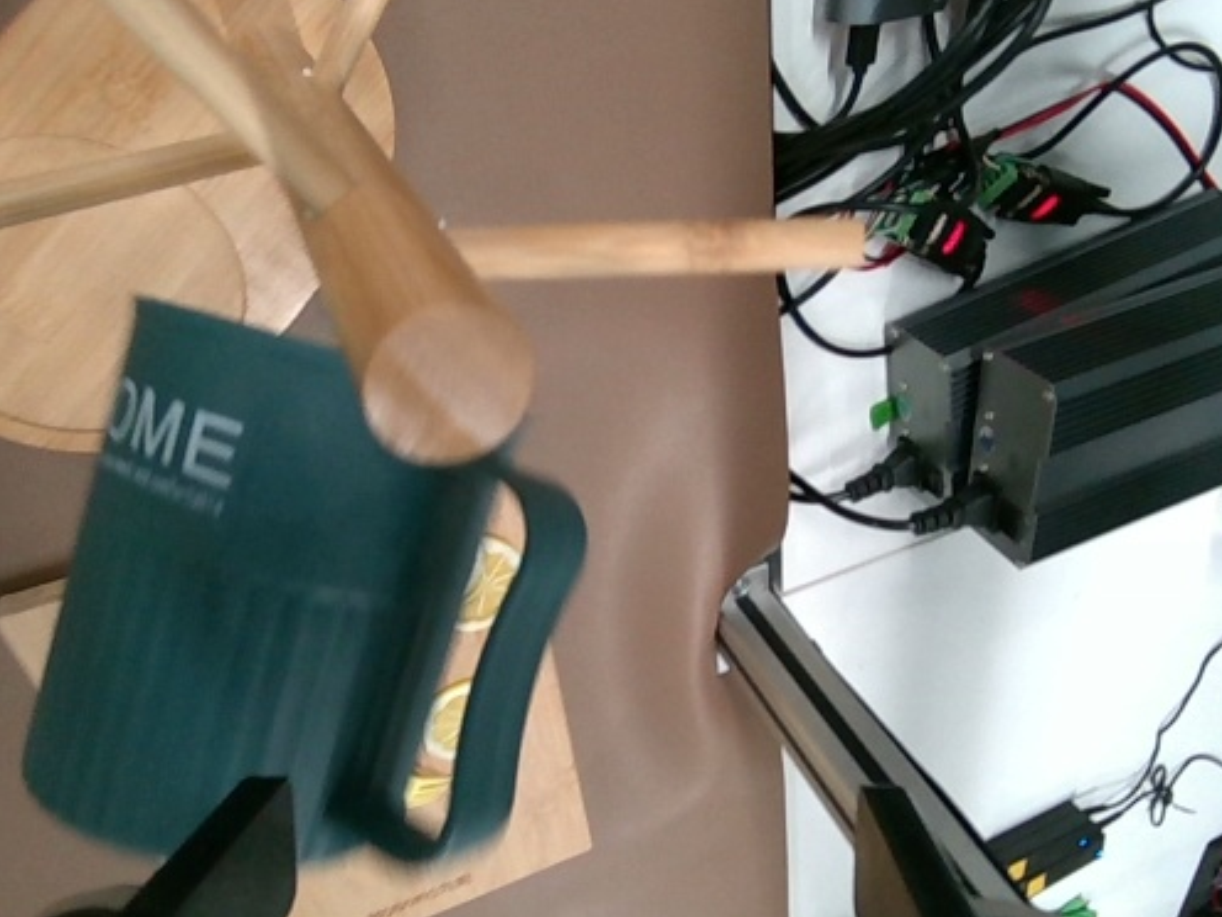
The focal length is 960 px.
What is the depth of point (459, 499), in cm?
16.3
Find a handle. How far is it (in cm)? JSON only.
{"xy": [555, 526], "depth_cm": 18.0}
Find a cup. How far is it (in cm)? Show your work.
Pixel: (269, 575)
Edge pixels: (76, 557), (534, 674)
Size in pixels = √((534 - 76)² + (674 - 557)²) = 473 px
True size ≈ 8.3 cm
Distance = focal length × true size / size in pixels = 960 × 8.3 / 473 = 16.8 cm
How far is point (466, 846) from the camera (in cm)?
18.0
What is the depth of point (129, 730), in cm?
16.1
